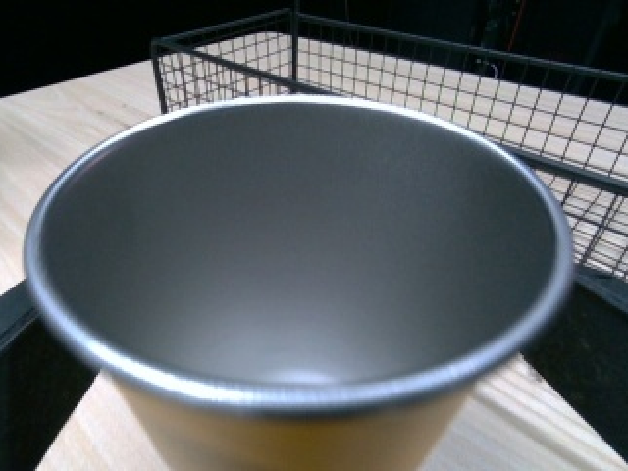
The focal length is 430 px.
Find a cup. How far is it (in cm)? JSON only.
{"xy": [299, 258], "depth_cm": 12.5}
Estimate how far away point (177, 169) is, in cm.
10.3
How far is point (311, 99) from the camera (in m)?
0.107
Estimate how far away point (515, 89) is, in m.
0.431
